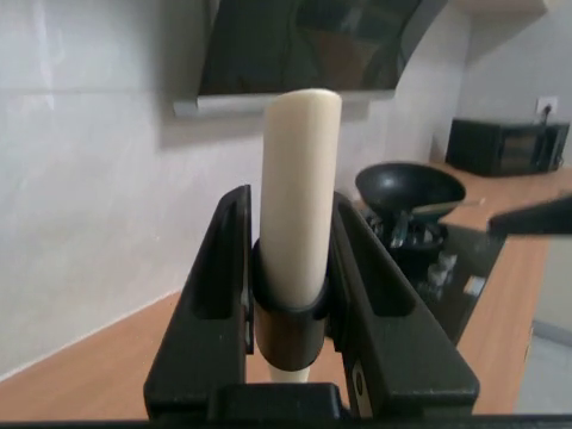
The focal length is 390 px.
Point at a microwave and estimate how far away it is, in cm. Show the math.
Location: (505, 145)
Endpoints: (506, 175), (508, 123)
Apparent span = √((508 - 506)² + (175 - 123)²) = 52 px
True span ≈ 20.3 cm
Distance from the camera = focal length · true span / apparent span = 390 · 20.3 / 52 = 152.2 cm
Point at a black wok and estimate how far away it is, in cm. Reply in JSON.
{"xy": [409, 190], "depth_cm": 101.8}
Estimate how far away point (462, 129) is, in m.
1.564
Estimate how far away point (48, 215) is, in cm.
56.3
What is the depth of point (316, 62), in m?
0.723
